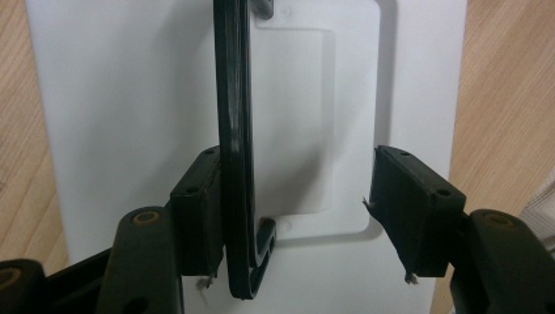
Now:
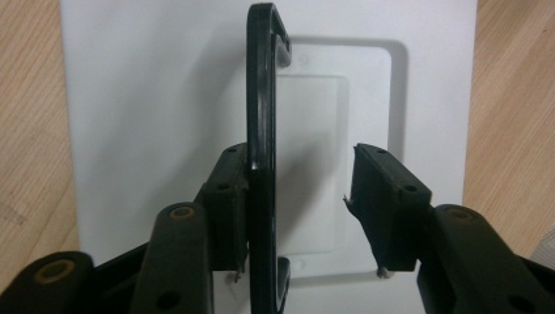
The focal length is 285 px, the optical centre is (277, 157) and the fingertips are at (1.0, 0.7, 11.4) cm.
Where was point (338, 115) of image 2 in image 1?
[323, 72]
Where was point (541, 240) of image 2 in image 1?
[527, 202]
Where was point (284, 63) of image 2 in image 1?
[266, 15]
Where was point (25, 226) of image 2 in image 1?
[5, 193]
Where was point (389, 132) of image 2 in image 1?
[377, 91]
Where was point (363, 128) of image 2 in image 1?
[350, 88]
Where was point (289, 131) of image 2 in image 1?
[271, 91]
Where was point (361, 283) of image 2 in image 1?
[352, 243]
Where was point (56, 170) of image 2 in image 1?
[33, 134]
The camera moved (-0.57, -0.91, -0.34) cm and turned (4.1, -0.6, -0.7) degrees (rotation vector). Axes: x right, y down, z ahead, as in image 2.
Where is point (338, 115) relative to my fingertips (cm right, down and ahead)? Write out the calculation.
Same point in image 1: (323, 72)
Lens distortion: small
Without the rotation = (323, 72) rotated by (-4.1, 0.6, 0.7) degrees = (326, 94)
Disparity in y = 94 − 115 = -21 px
Pixels from centre = 94 − 157 = -63 px
Depth = (focal length × move down − pixels from centre × move ahead) ÷ disparity = (285 × (-0.91) − (-63) × (-0.34)) ÷ (-21) = (-259.35 − 21.42) ÷ (-21) = -280.77 ÷ (-21) = 13.4 cm
Right of the camera = (x − centre x) × depth ÷ focal length = (338 − 277) × 13.4 ÷ 285 = 2.9 cm
Down from the camera = (y − centre y) × depth ÷ focal length = (115 − 157) × 13.4 ÷ 285 = -2.0 cm
From the fingertips = (right, down, depth) − fingertips = (2.9, -2.0, 13.4) − (1.0, 0.7, 11.4) = (1.9, -2.7, 2.0) cm
Between the fingers? no
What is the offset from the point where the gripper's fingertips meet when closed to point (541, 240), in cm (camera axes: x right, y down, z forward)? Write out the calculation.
Same point in image 1: (527, 202)
Lens distortion: small
Without the rotation = (527, 202) rotated by (-4.1, 0.6, 0.7) degrees = (535, 227)
Disparity in y = 227 − 240 = -13 px
Pixels from centre = 227 − 157 = 70 px
Depth = (focal length × move down − pixels from centre × move ahead) ÷ disparity = (285 × (-0.91) − 70 × (-0.34)) ÷ (-13) = (-259.35 − (-23.8)) ÷ (-13) = -235.55 ÷ (-13) = 18.1 cm
Right of the camera = (x − centre x) × depth ÷ focal length = (541 − 277) × 18.1 ÷ 285 = 16.8 cm
Down from the camera = (y − centre y) × depth ÷ focal length = (240 − 157) × 18.1 ÷ 285 = 5.3 cm
From the fingertips = (right, down, depth) − fingertips = (16.8, 5.3, 18.1) − (1.0, 0.7, 11.4) = (15.8, 4.6, 6.7) cm
Between the fingers? no
